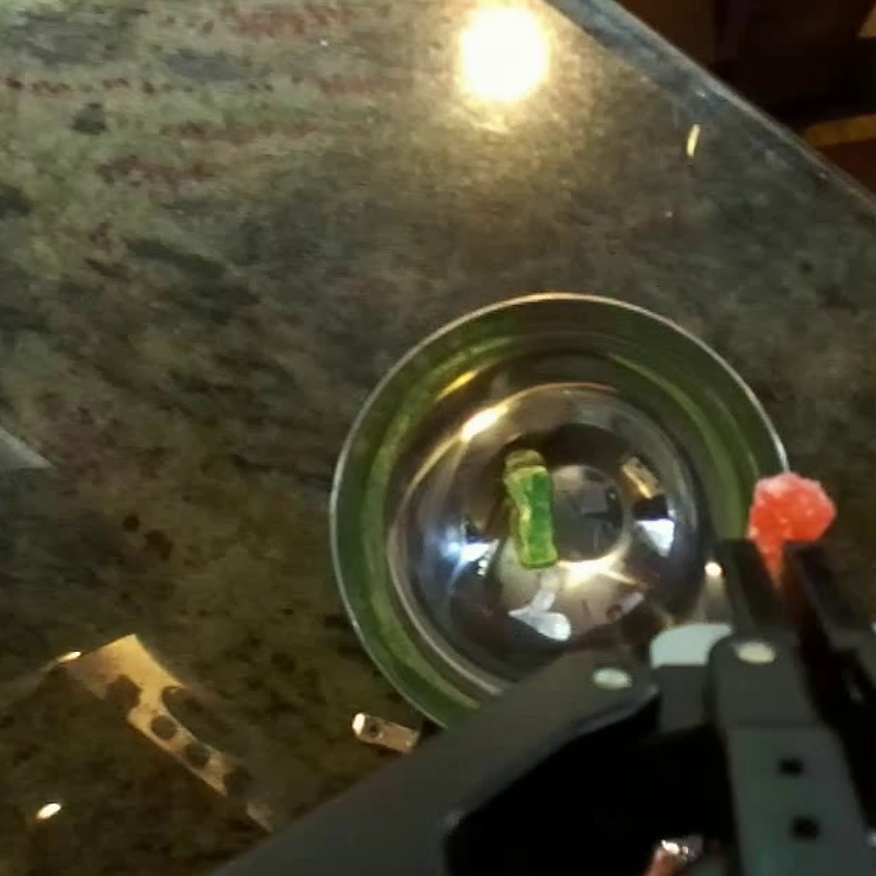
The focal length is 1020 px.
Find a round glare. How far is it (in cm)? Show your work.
Pixel: (504, 55)
Edge pixels: (460, 53), (549, 53)
Size in the image = 549 − 460 = 89 px
Real size ≈ 2.8 cm
Depth = focal length × real size / size in the image = 1020 × 2.8 / 89 = 32.1 cm
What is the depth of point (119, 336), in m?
0.330
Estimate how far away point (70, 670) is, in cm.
34.1
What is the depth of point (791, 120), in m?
1.123
